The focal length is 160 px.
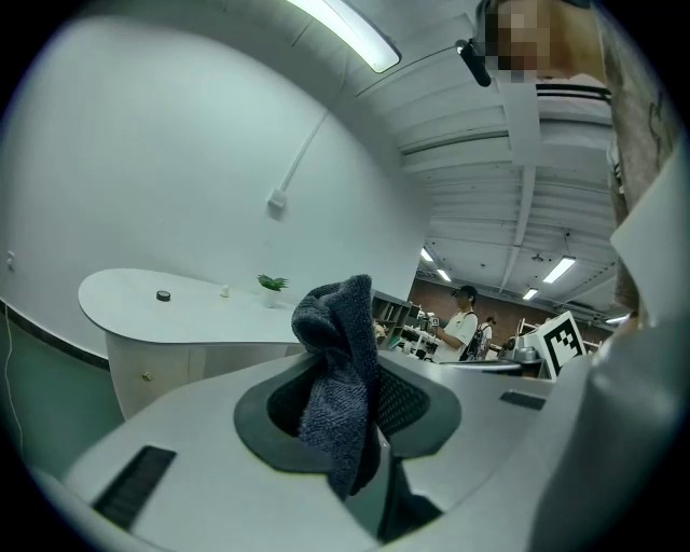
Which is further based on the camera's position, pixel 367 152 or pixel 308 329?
pixel 367 152

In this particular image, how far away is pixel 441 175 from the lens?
65.47 inches

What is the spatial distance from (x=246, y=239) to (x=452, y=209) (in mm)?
2755

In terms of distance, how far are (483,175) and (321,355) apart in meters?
2.333

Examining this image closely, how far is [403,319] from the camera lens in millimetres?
1979

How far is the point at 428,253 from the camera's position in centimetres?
348.9

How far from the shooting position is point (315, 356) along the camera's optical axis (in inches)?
3.54

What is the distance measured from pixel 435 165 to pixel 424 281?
3.935 meters

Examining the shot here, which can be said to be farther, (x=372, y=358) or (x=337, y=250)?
(x=337, y=250)

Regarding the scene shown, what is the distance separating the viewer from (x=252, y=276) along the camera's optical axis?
893 millimetres

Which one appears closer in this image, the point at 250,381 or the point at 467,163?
the point at 250,381

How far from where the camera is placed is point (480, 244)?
264.1 cm

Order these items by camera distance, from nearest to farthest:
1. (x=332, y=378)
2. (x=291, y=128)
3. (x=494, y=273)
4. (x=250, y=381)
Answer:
(x=250, y=381) < (x=332, y=378) < (x=291, y=128) < (x=494, y=273)

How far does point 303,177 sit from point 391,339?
191.0cm

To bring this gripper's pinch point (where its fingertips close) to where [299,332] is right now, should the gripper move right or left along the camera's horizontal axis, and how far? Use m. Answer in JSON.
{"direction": "left", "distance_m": 0.034}

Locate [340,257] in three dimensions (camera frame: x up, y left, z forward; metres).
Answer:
(0.132, 0.029, 1.284)

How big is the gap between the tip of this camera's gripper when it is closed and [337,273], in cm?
119.7

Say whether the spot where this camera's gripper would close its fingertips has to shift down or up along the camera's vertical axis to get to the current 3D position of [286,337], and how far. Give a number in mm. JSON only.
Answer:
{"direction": "down", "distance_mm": 182}

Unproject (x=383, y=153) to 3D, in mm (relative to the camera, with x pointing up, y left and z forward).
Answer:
(1186, -388, 1368)

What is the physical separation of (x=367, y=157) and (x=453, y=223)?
84.59 inches

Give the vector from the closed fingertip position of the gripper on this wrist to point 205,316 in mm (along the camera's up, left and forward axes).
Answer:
(-88, 466, 324)

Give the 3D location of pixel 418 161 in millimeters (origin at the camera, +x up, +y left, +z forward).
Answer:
(1225, -814, 1470)

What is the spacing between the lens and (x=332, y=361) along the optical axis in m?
0.085

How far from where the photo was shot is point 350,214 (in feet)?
4.150

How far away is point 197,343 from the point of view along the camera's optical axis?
309 mm

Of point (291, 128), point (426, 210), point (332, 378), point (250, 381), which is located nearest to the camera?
point (250, 381)

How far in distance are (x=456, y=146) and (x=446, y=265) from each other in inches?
161.71
